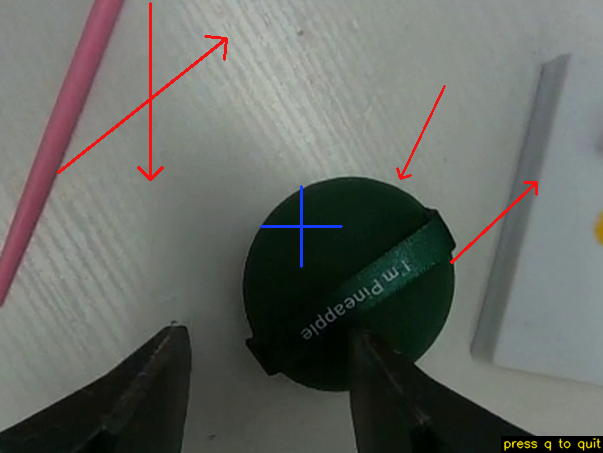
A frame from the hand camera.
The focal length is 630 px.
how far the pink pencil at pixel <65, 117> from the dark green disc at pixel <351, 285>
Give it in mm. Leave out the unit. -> 76
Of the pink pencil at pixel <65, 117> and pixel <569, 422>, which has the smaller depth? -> pink pencil at pixel <65, 117>
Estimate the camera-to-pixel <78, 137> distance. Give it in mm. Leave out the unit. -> 144
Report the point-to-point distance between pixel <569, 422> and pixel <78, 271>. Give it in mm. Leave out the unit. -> 131
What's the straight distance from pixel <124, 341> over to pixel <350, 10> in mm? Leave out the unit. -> 96
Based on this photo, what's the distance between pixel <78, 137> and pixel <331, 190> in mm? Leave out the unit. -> 61
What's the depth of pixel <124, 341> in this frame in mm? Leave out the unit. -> 149
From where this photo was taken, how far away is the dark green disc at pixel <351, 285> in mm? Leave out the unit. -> 144
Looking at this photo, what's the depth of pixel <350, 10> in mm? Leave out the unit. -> 148
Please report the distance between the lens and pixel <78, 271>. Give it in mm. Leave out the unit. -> 146
